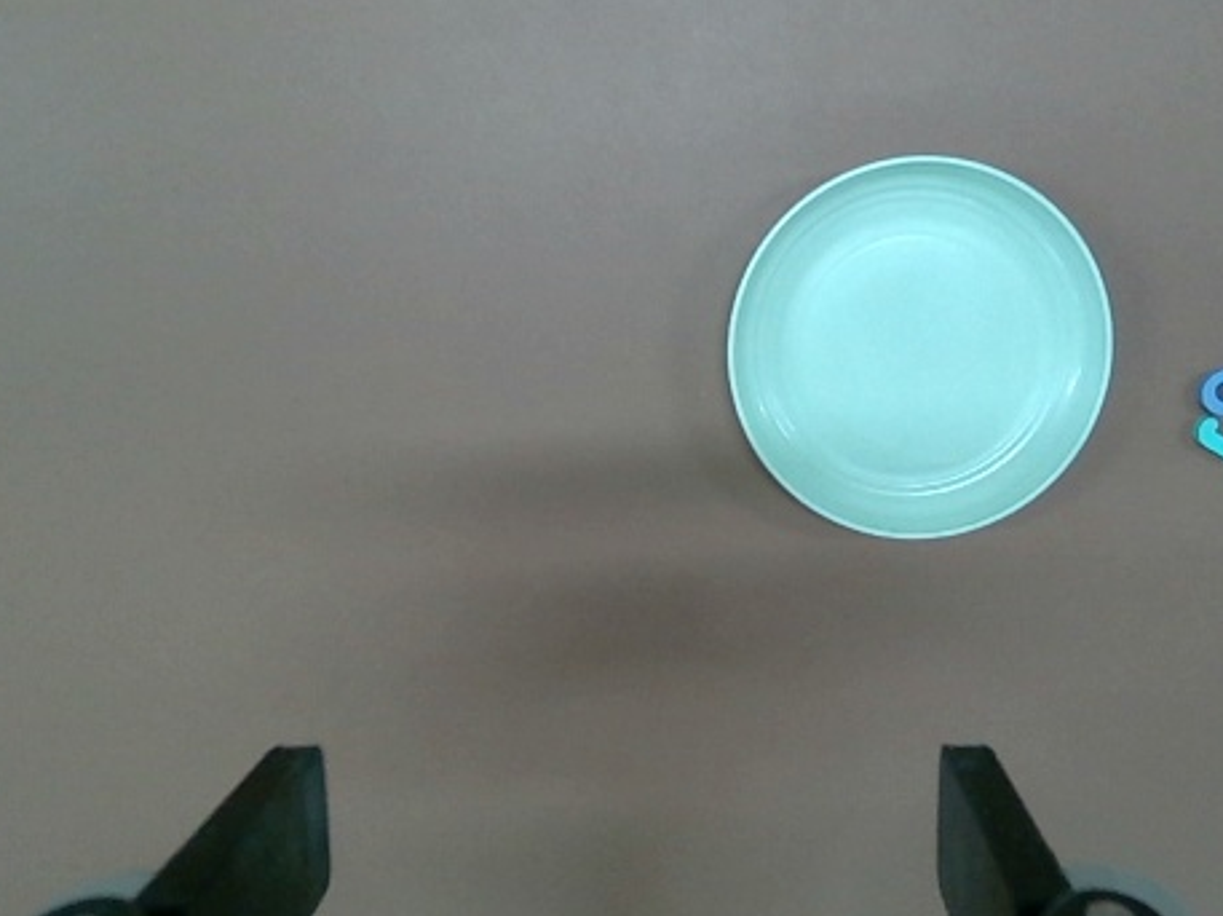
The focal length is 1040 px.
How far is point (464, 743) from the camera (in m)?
0.587
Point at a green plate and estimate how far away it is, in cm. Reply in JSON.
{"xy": [921, 338], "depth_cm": 55.0}
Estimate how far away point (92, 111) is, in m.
0.534
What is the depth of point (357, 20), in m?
0.528
